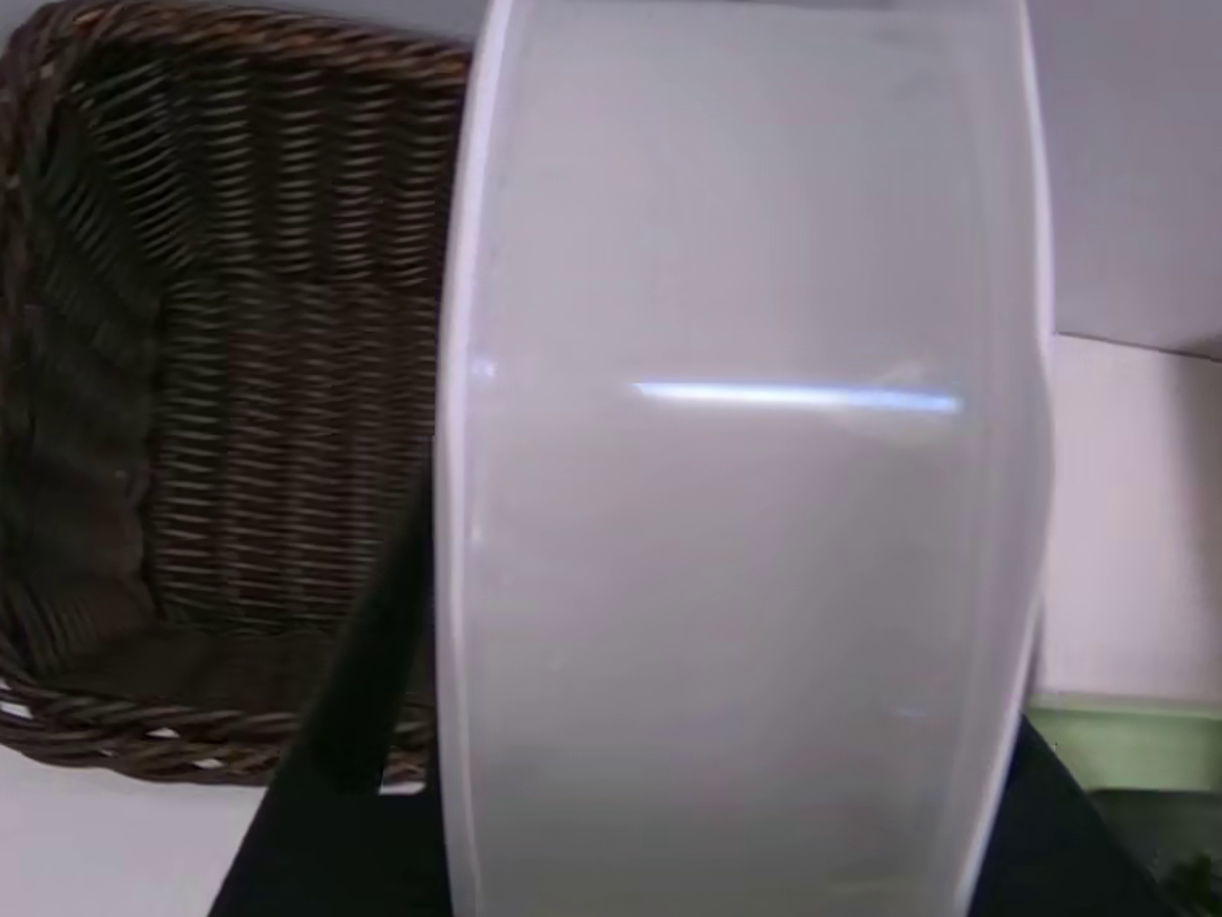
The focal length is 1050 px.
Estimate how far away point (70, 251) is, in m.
0.282
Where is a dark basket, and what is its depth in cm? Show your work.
Pixel: (39, 403)
Edge pixels: (143, 778), (229, 4)
Apparent span = √((229 - 143)² + (778 - 4)²) = 779 px
True span ≈ 20.1 cm
Distance from the camera = focal length × true span / apparent span = 1050 × 20.1 / 779 = 27.1 cm
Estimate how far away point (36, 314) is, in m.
0.262
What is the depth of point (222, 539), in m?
0.344
